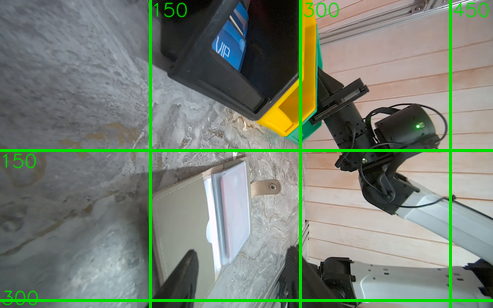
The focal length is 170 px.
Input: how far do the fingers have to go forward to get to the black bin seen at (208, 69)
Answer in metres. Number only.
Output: 0.07
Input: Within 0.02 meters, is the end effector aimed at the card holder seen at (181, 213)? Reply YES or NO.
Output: NO.
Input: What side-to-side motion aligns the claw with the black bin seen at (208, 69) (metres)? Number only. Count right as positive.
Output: -0.02
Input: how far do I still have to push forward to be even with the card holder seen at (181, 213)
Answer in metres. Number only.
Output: 0.04
